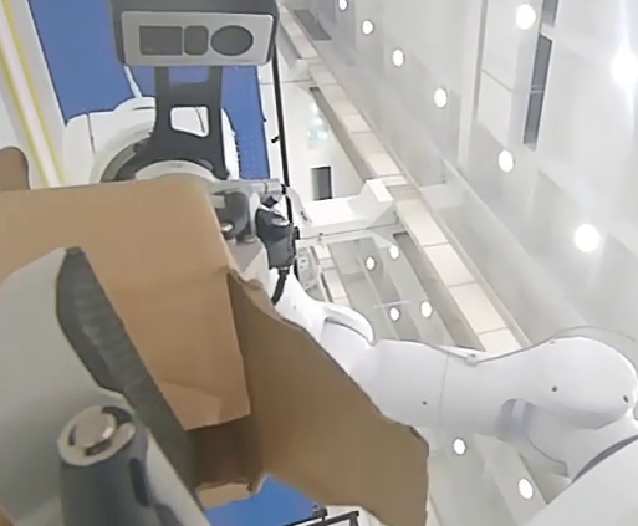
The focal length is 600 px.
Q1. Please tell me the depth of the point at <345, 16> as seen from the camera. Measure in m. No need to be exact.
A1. 8.37 m.

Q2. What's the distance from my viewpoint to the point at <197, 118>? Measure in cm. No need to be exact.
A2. 35 cm.

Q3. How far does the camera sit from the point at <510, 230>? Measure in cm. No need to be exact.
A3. 623 cm.

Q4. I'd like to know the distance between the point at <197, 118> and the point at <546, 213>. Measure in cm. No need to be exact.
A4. 587 cm.

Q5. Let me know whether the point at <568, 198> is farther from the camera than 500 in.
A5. No.

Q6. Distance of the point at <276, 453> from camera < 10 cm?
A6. No.

